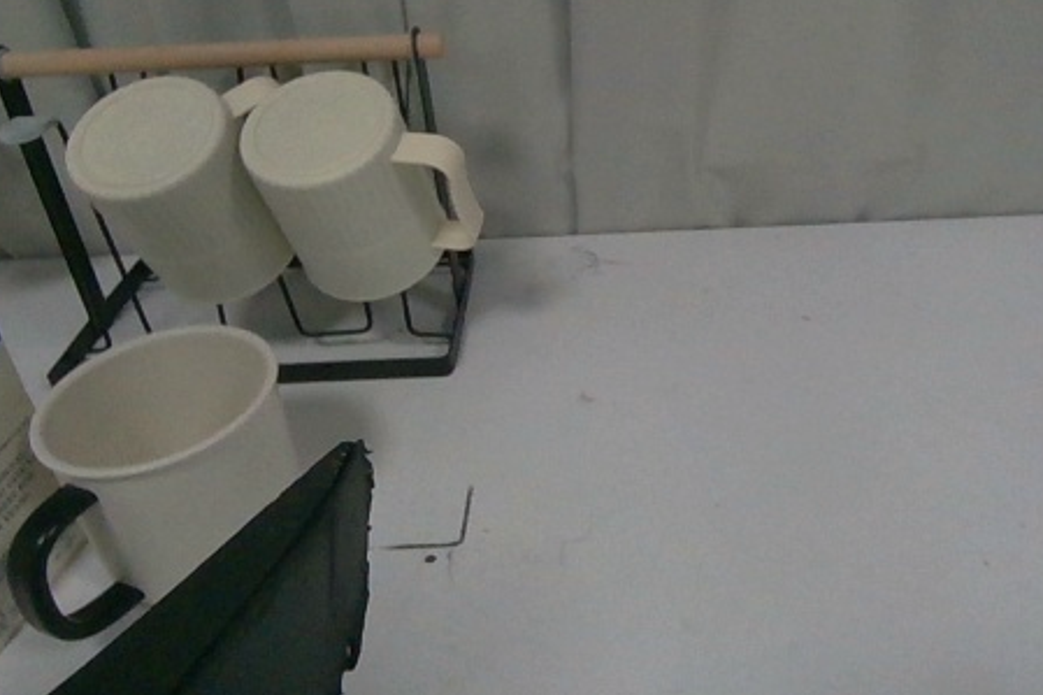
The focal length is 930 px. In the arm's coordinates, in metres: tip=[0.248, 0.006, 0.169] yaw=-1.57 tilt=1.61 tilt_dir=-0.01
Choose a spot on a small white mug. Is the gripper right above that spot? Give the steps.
Small white mug: pixel (152, 152)
Going straight down, the gripper lands: below the picture
Gap right in the picture ~ -0.234 m
Gap up in the picture ~ 0.317 m
Picture right, in the arm's axes = (cos(yaw), sin(yaw)) = (cos(-1.57), sin(-1.57)) = (0.001, -1.000)
Picture up, in the arm's axes = (-sin(yaw), cos(yaw)) = (1.000, 0.001)
Move = gap right * picture right + gap up * picture up = -0.234 * (0.001, -1.000) + 0.317 * (1.000, 0.001) = (0.317, 0.234) m
Goal = tip + move = (0.248, 0.006) + (0.317, 0.234) = (0.565, 0.240) m
Distance to move = sqrt(0.317**2 + 0.234**2) = 0.394 m
Lined up (within 0.02 m)? 0.394 >= 0.02, so no
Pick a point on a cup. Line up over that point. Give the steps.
Cup: pixel (173, 500)
Going straight down, the gripper lands: below the picture
Gap right in the picture ~ -0.193 m
Gap up in the picture ~ 0.191 m
Picture right, in the arm's axes = (cos(yaw), sin(yaw)) = (cos(-1.57), sin(-1.57)) = (0.001, -1.000)
Picture up, in the arm's axes = (-sin(yaw), cos(yaw)) = (1.000, 0.001)
Move = gap right * picture right + gap up * picture up = -0.193 * (0.001, -1.000) + 0.191 * (1.000, 0.001) = (0.191, 0.193) m
Goal = tip + move = (0.248, 0.006) + (0.191, 0.193) = (0.439, 0.199) m
Distance to move = sqrt(0.191**2 + 0.193**2) = 0.272 m
Already lined up (within 0.02 m)? 0.272 >= 0.02, so no
